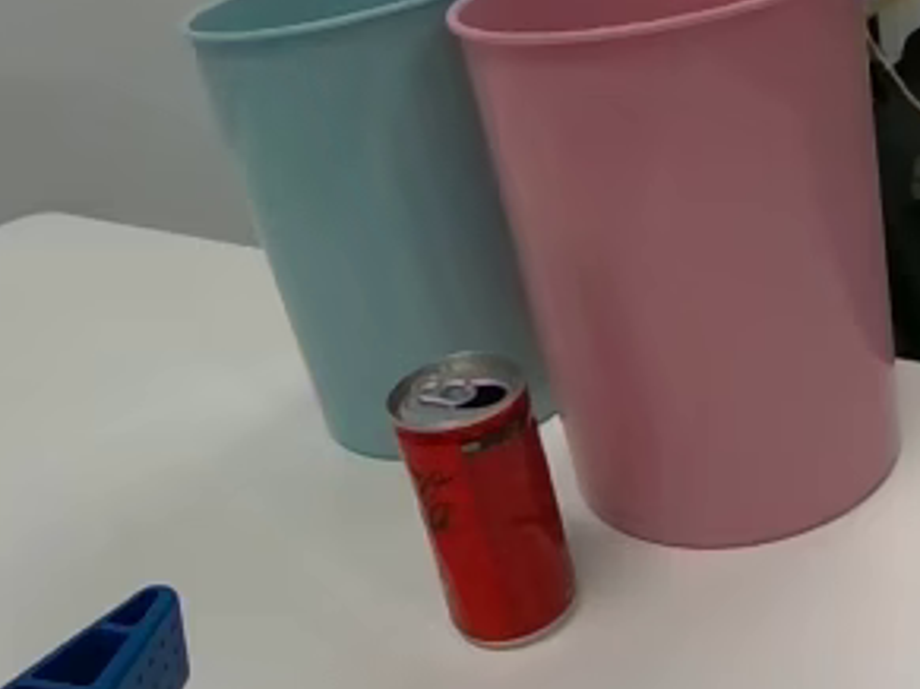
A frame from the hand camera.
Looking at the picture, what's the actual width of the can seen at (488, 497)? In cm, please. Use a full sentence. The real width of the can seen at (488, 497) is roughly 4.9 cm.
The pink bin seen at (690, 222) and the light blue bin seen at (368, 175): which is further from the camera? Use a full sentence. Comparing how far the pink bin seen at (690, 222) and the light blue bin seen at (368, 175) are from the camera, the farther is the light blue bin.
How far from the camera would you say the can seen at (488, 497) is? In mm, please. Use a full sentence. The range from the camera to the can seen at (488, 497) is 449 mm.
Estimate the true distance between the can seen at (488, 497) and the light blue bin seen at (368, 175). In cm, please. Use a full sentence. The distance from the can seen at (488, 497) to the light blue bin seen at (368, 175) is 17.2 cm.
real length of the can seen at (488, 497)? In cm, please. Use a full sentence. The longest visible dimension of the can seen at (488, 497) is 11.1 cm.
